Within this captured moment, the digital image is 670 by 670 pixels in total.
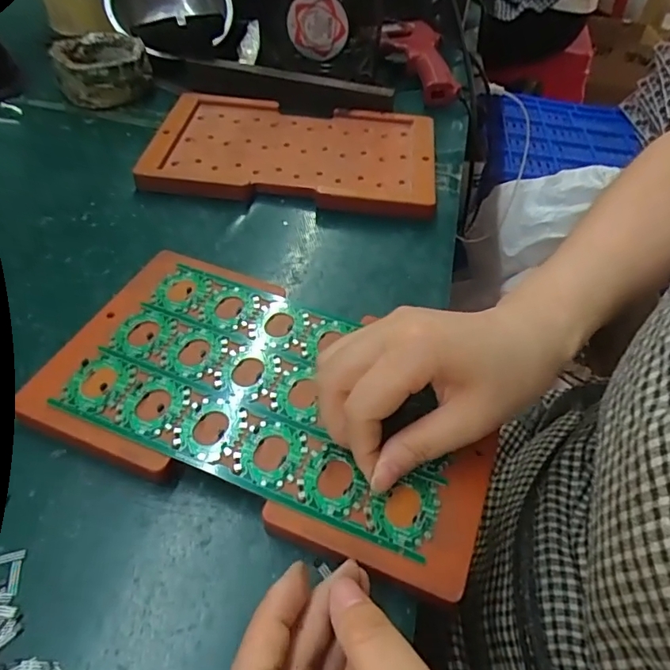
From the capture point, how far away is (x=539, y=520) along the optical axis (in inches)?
11.25

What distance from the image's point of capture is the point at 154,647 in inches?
8.41

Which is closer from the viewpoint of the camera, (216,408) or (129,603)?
(129,603)

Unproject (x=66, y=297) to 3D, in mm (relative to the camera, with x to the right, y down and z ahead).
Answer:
(-174, -24, 337)

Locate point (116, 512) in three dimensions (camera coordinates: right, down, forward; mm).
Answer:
(-105, 85, 251)

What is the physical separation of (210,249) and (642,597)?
31.7cm

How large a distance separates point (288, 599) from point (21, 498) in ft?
0.503

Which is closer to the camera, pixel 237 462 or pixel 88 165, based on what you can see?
pixel 237 462

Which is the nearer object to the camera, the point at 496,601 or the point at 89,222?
the point at 496,601

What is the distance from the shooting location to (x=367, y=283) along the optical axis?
360 millimetres

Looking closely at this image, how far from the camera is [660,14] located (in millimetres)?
2003

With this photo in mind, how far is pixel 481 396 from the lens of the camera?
0.756ft

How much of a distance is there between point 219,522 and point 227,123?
35.8 centimetres

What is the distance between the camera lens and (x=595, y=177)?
0.764 metres

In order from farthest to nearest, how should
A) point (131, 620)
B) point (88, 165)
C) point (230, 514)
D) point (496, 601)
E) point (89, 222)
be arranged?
point (88, 165), point (89, 222), point (496, 601), point (230, 514), point (131, 620)

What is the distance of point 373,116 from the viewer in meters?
0.481

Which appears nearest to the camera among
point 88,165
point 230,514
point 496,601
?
point 230,514

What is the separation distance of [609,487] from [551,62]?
143.8cm

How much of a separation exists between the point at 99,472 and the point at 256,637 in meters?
0.135

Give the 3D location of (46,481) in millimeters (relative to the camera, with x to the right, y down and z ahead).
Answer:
(-143, 72, 258)

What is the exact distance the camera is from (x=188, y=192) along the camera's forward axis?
1.353 feet

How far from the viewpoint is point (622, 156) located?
1.118m
